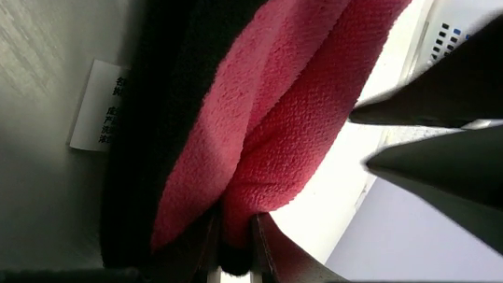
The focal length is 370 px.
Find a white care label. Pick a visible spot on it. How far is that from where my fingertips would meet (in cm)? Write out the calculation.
Where the fingertips would meet: at (233, 209), depth ≈ 14.9 cm
White care label: at (93, 134), depth ≈ 8.6 cm
Ahead = object depth - fingertip depth = 8.6 - 14.9 = -6.3 cm
Right of the fingertips ≈ -3.2 cm
Down from the fingertips ≈ -2.5 cm
Total distance = sqrt(ahead^2 + right^2 + down^2) = sqrt((-6.3)^2 + (-3.2)^2 + (-2.5)^2) = 7.5 cm
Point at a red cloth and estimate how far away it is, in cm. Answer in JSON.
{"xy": [290, 77], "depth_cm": 11.8}
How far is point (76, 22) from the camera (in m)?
0.070
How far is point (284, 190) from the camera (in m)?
0.126
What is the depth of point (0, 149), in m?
0.069
